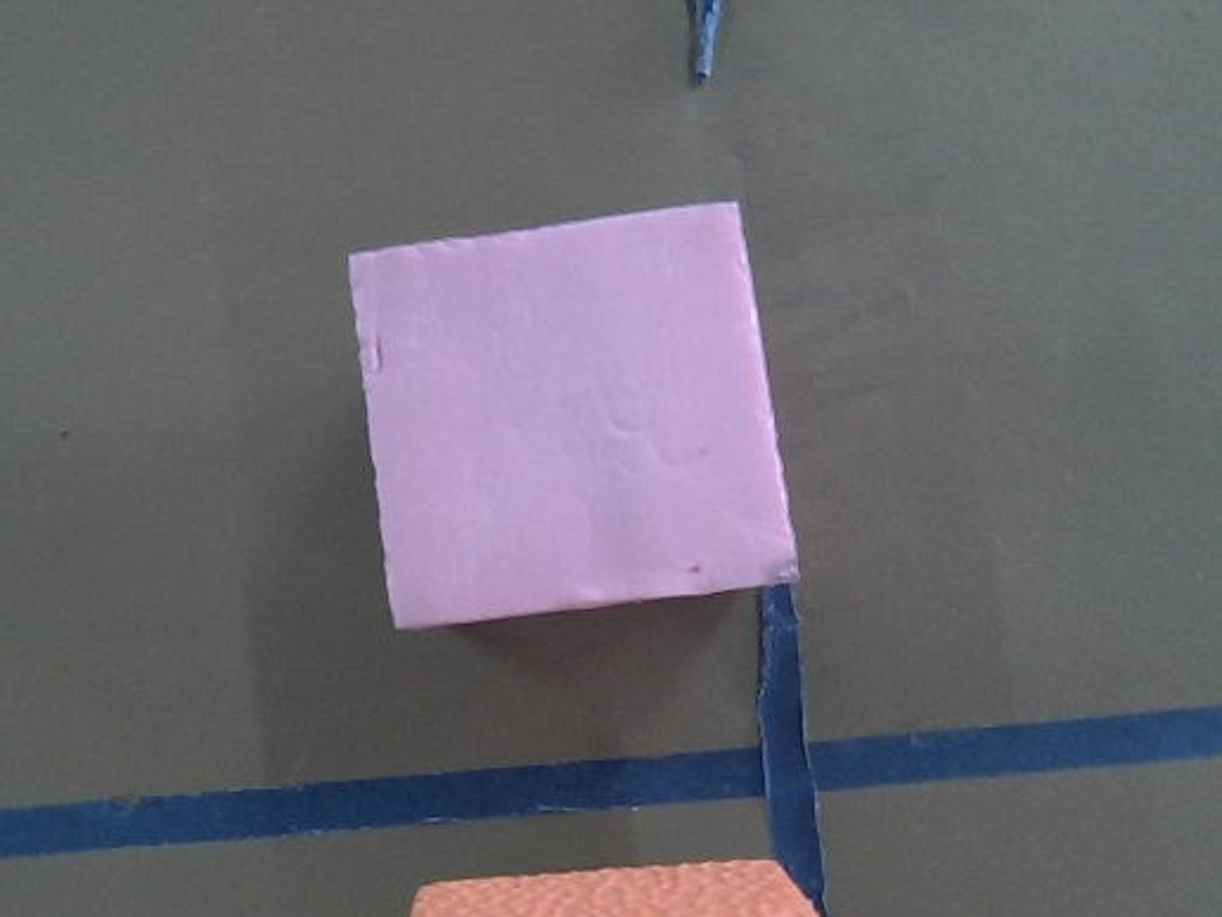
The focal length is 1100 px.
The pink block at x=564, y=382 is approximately 0.061 metres in width.
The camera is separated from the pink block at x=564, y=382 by 0.171 metres.
